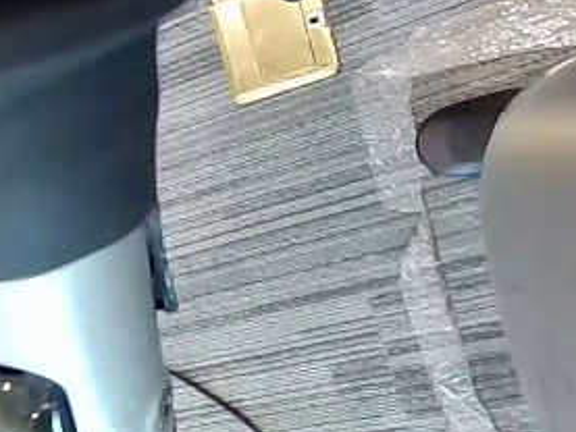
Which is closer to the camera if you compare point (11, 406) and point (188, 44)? Point (11, 406) is closer to the camera.
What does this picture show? It shows a grey striped carpet with a gold-coloured plate and strips of clear tape on it, partly blocked by dark, white and grey objects close to the camera.
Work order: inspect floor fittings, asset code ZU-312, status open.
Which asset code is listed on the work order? ZU-312
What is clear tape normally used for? It is used to stick things together or hold them in place.
